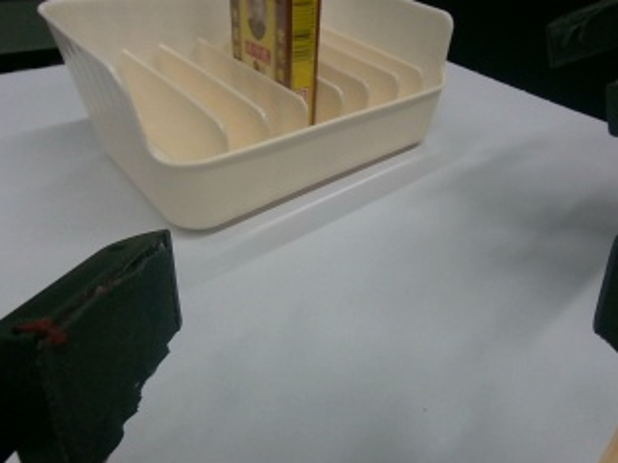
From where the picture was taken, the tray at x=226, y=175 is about 22.0 centimeters away.
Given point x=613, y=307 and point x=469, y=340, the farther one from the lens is point x=469, y=340.
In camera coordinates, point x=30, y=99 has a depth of 36.4 centimeters.
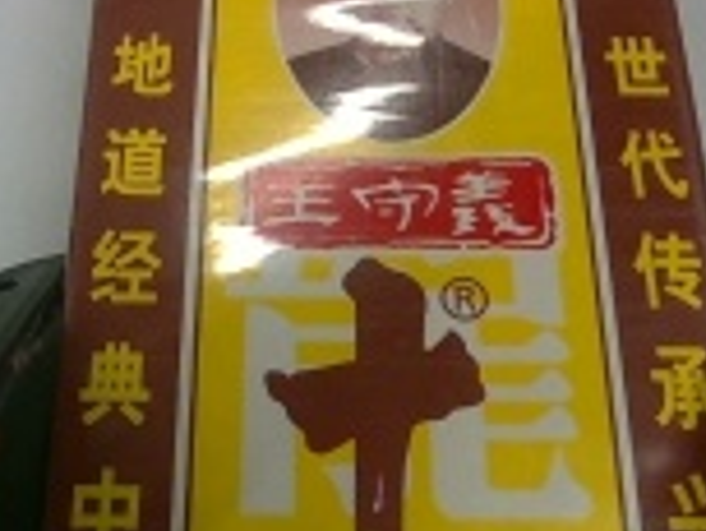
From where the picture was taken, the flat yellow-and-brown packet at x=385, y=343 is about 7.8 centimeters away.
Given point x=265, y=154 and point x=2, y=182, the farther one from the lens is point x=2, y=182.
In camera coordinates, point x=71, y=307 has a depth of 7.9 centimeters.
